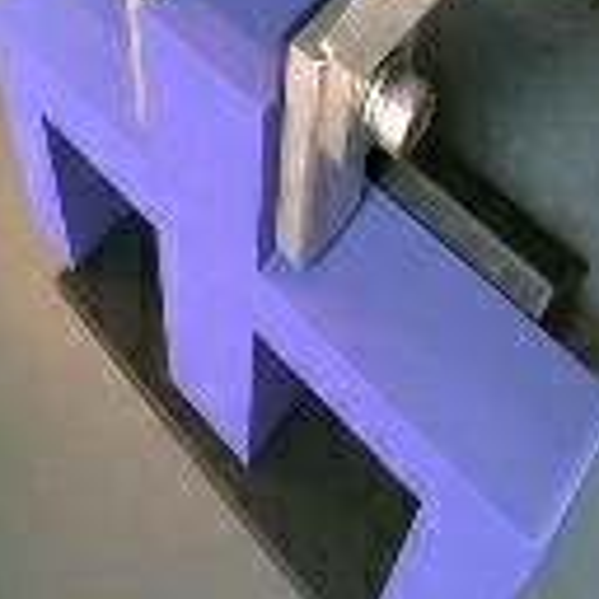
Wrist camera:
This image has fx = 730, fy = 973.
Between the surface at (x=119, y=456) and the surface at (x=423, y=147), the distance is 0.140 meters.
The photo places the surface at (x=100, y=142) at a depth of 0.163 meters.
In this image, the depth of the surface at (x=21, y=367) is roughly 0.286 meters.
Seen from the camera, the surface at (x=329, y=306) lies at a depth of 0.145 meters.
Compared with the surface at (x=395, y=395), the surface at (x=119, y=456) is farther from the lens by 0.127 meters.
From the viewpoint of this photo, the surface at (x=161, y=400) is 0.207 meters away.
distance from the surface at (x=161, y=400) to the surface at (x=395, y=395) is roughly 0.090 meters
